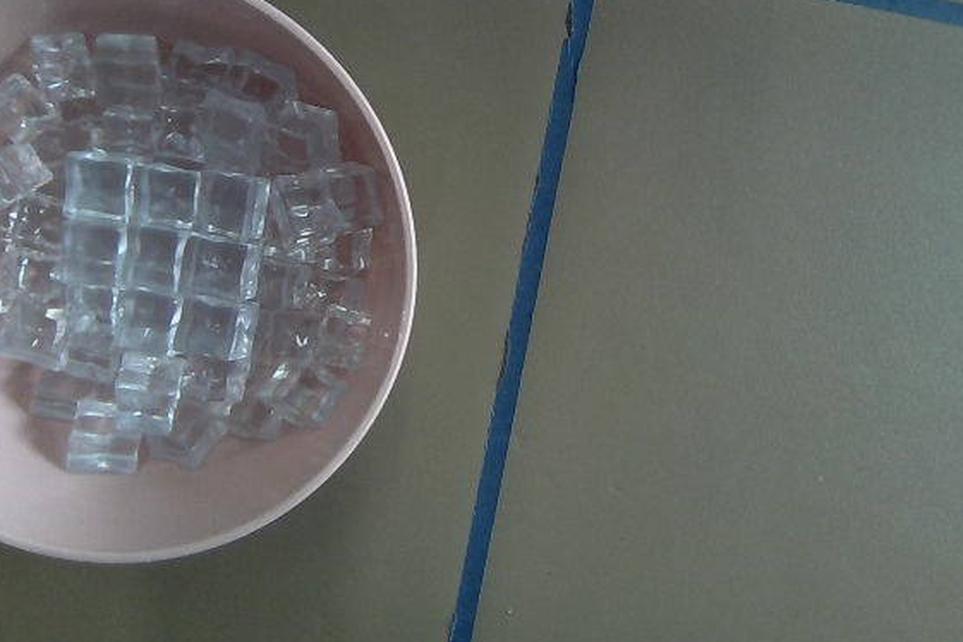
Question: Splitting the photo down the middle, which half would be safe to throw away if the part of the pink bowl near (169, 510) is needed, right or left?
Answer: Right.

Question: Counting pixel columns from the left edge, does the pink bowl near (169, 510) come before the middle column?
Answer: Yes.

Question: If you cut the picture in two and binned the half without the ice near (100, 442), which half, right or left, did you bin?
Answer: Right.

